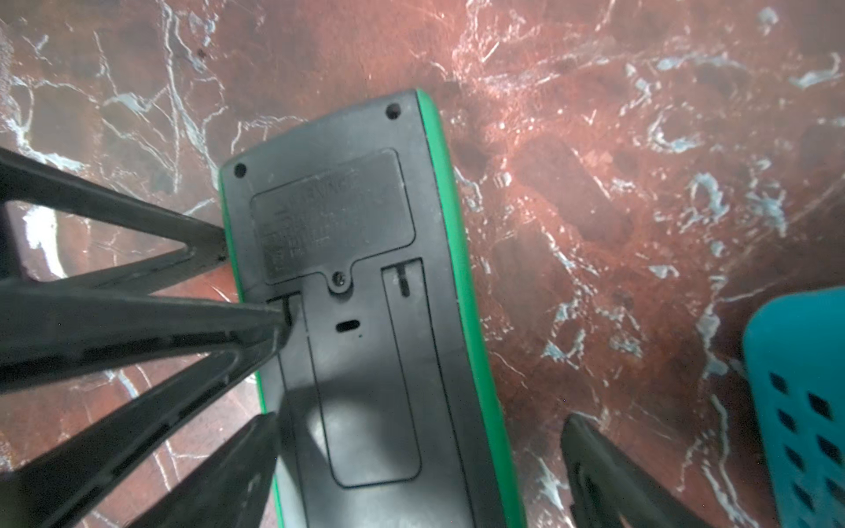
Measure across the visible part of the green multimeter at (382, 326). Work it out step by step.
True span ≈ 6.5 cm
Edges: (283, 347), (474, 307)
Span in the image = √((474 − 283)² + (347 − 307)²) = 195 px
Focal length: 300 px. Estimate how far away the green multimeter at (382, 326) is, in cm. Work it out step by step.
Depth = focal length × true span ÷ span in the image = 300 × 6.5 ÷ 195 = 10.0 cm
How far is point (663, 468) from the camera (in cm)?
11.2
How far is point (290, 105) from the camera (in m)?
0.137
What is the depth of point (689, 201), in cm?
11.1
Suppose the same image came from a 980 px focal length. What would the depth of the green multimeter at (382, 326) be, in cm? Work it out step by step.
Depth = focal length × true span ÷ span in the image = 980 × 6.5 ÷ 195 = 32.7 cm
